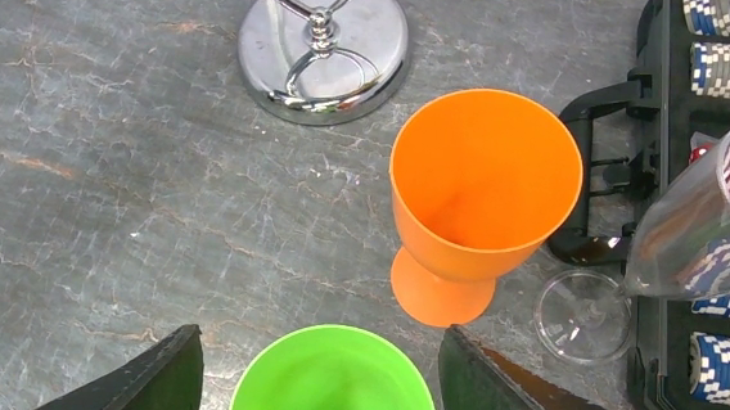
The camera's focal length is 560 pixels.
Prompt: Locate an orange cup with one point.
Response: (486, 174)

